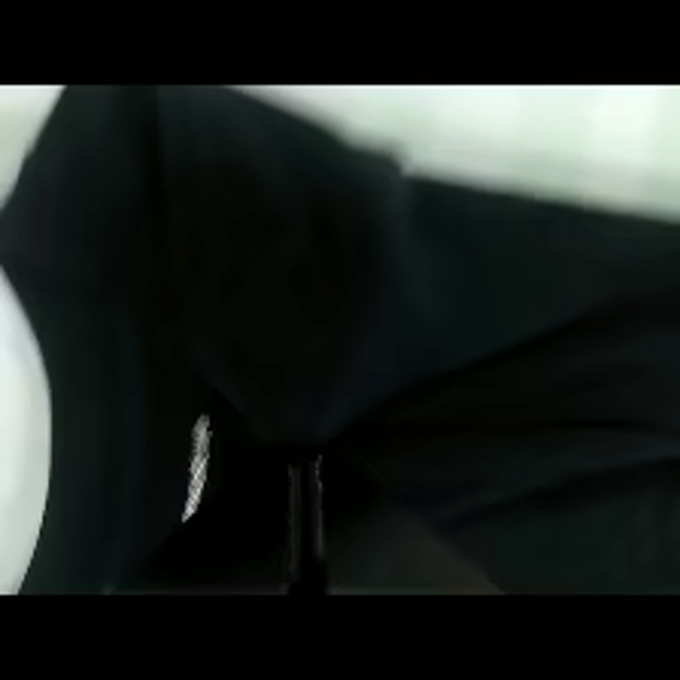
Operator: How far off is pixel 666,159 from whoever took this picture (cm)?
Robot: From where the picture was taken, pixel 666,159 is about 31.1 cm away.
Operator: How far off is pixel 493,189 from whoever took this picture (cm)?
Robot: From where the picture was taken, pixel 493,189 is about 27.0 cm away.
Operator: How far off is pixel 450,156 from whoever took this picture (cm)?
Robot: From where the picture was taken, pixel 450,156 is about 25.9 cm away.
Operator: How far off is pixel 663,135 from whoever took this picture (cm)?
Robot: From where the picture was taken, pixel 663,135 is about 30.6 cm away.
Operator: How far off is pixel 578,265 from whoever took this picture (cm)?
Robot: From where the picture was taken, pixel 578,265 is about 29.3 cm away.
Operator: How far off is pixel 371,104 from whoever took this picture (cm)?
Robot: From where the picture was taken, pixel 371,104 is about 23.9 cm away.
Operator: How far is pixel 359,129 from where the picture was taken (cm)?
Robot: Looking through the camera, pixel 359,129 is about 23.9 cm away.
